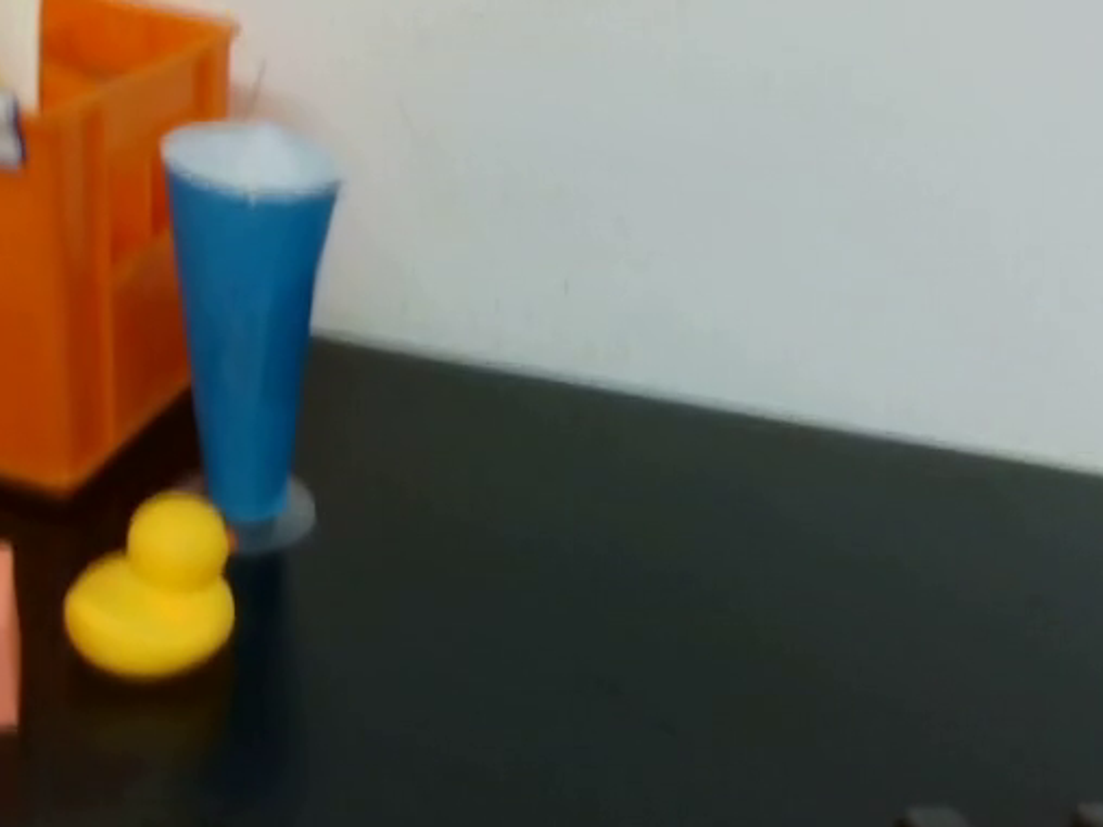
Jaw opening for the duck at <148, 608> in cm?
5.5 cm

